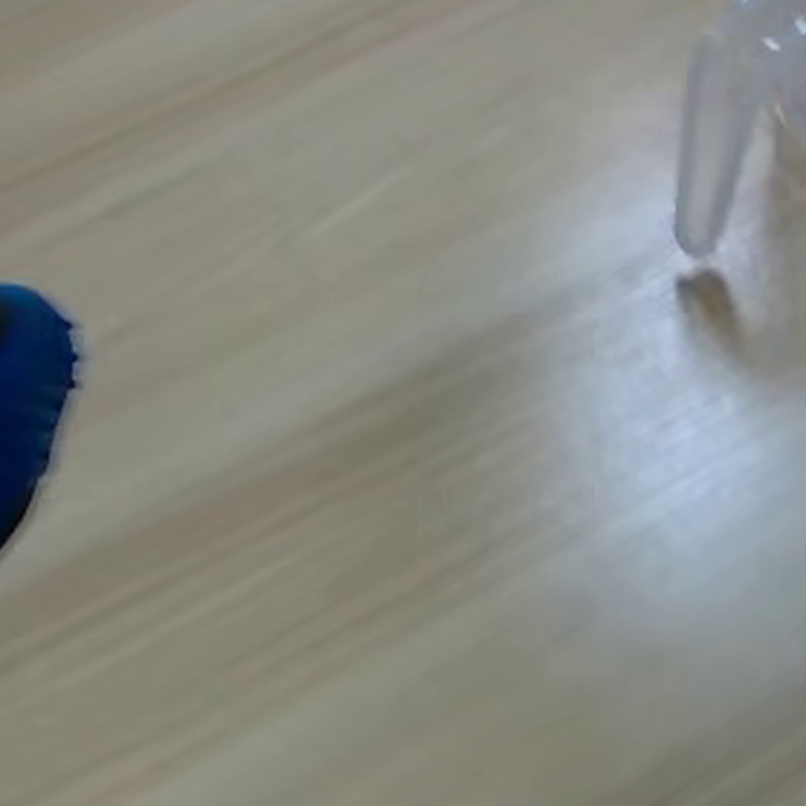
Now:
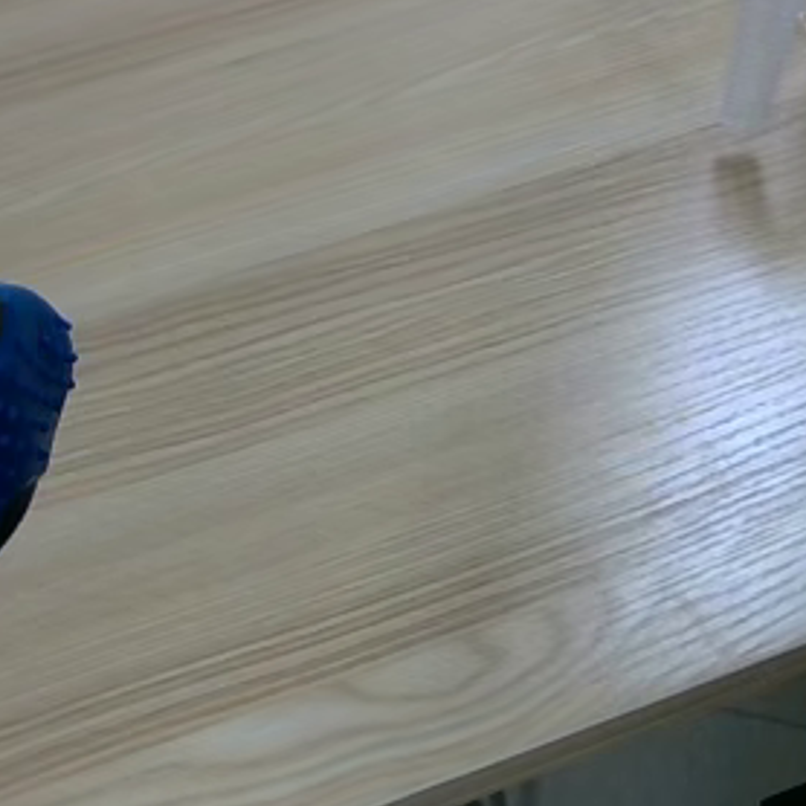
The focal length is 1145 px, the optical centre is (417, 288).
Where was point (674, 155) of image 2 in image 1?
[630, 280]
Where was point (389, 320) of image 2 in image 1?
[350, 550]
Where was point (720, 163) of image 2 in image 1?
[682, 286]
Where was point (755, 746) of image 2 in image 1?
hidden
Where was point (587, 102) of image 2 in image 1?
[520, 221]
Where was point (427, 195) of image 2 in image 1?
[363, 371]
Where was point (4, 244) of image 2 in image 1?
out of view
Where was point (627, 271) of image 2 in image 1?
[607, 445]
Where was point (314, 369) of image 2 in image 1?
[275, 630]
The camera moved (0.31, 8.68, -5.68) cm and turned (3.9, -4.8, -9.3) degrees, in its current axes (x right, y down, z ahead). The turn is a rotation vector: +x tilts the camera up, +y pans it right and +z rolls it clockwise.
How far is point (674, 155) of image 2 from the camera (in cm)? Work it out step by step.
In image 1: (630, 280)
Lens distortion: small
Without the rotation = (630, 280) rotated by (-3.9, 4.8, 9.3) degrees = (723, 402)
Parallax in y = 402 − 155 = 247 px
Pixels from centre = 402 − 288 = 114 px
Depth = (focal length × move down − pixels from centre × move ahead) / parallax = (1145 × 8.68 − 114 × (-5.68)) / 247 = (9938.6 − (-647.52)) / 247 = 10586.12 / 247 = 42.9 cm
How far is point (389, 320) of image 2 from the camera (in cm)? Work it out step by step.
In image 1: (350, 550)
Lens distortion: small
Without the rotation = (350, 550) rotated by (-3.9, 4.8, 9.3) degrees = (397, 625)
Parallax in y = 625 − 320 = 305 px
Pixels from centre = 625 − 288 = 337 px
Depth = (focal length × move down − pixels from centre × move ahead) / parallax = (1145 × 8.68 − 337 × (-5.68)) / 305 = (9938.6 − (-1914.16)) / 305 = 11852.76 / 305 = 38.9 cm
